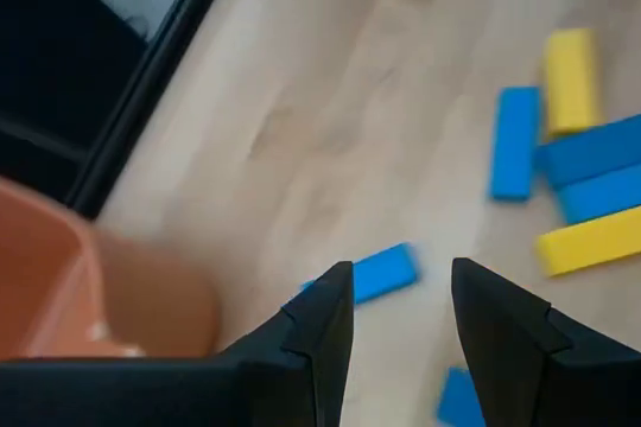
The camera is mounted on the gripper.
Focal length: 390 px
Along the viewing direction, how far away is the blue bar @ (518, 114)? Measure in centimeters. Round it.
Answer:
25
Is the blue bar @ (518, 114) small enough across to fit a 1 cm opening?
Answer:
no
